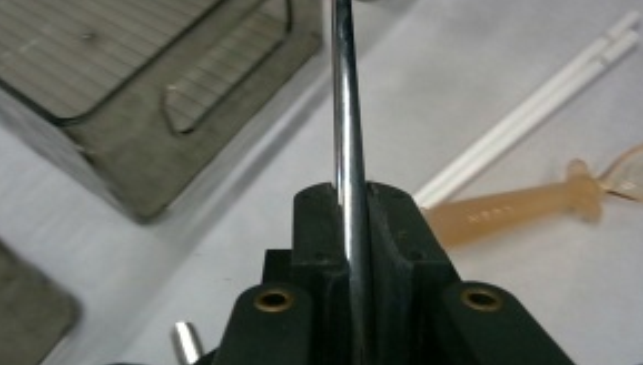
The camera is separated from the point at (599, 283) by 19.9 centimetres.
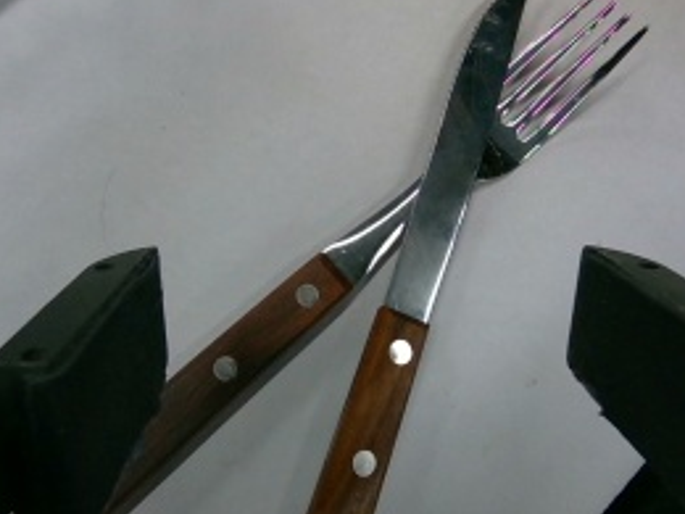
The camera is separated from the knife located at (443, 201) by 15.5 centimetres.
